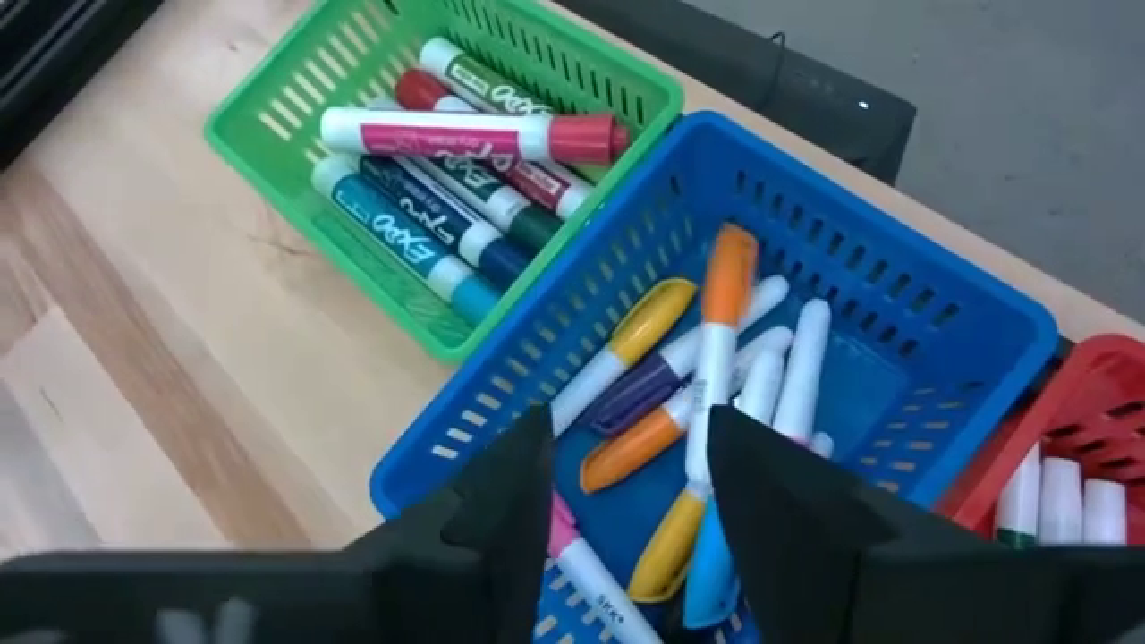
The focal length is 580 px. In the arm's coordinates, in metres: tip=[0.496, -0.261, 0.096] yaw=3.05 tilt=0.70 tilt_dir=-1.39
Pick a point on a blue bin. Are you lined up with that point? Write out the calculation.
Blue bin: at (841, 306)
Where the gripper would land if lowered straight down: (670, 465)
Offset right in the image: about 0.060 m
Offset up in the image: about 0.050 m
Image right, in the arm's axes = (cos(yaw), sin(yaw)) = (cos(3.05), sin(3.05)) = (-0.996, 0.091)
Image up, in the arm's axes = (-sin(yaw), cos(yaw)) = (-0.091, -0.996)
Move = offset right * image right + offset up * image up = 0.060 * (-0.996, 0.091) + 0.050 * (-0.091, -0.996) = (-0.064, -0.044) m
Goal = tip + move = (0.496, -0.261) + (-0.064, -0.044) = (0.432, -0.305) m
Distance to move = sqrt((-0.064)^2 + (-0.044)^2) = 0.078 m
Lined up (within 0.02 m)? 0.078 >= 0.02, so no
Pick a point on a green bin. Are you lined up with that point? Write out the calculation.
Green bin: at (430, 161)
Where the gripper would land if lowered straight down: (670, 465)
Offset right in the image: about -0.089 m
Offset up in the image: about 0.120 m
Image right, in the arm's axes = (cos(yaw), sin(yaw)) = (cos(3.05), sin(3.05)) = (-0.996, 0.091)
Image up, in the arm's axes = (-sin(yaw), cos(yaw)) = (-0.091, -0.996)
Move = offset right * image right + offset up * image up = -0.089 * (-0.996, 0.091) + 0.120 * (-0.091, -0.996) = (0.078, -0.128) m
Goal = tip + move = (0.496, -0.261) + (0.078, -0.128) = (0.574, -0.389) m
Distance to move = sqrt(0.078^2 + (-0.128)^2) = 0.150 m
Lined up (within 0.02 m)? 0.150 >= 0.02, so no
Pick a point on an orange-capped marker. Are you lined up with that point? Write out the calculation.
Orange-capped marker: at (723, 294)
Where the gripper would land if lowered straight down: (670, 465)
Offset right in the image: about 0.022 m
Offset up in the image: about 0.054 m
Image right, in the arm's axes = (cos(yaw), sin(yaw)) = (cos(3.05), sin(3.05)) = (-0.996, 0.091)
Image up, in the arm's axes = (-sin(yaw), cos(yaw)) = (-0.091, -0.996)
Move = offset right * image right + offset up * image up = 0.022 * (-0.996, 0.091) + 0.054 * (-0.091, -0.996) = (-0.027, -0.052) m
Goal = tip + move = (0.496, -0.261) + (-0.027, -0.052) = (0.469, -0.313) m
Distance to move = sqrt((-0.027)^2 + (-0.052)^2) = 0.059 m
Lined up (within 0.02 m)? 0.059 >= 0.02, so no
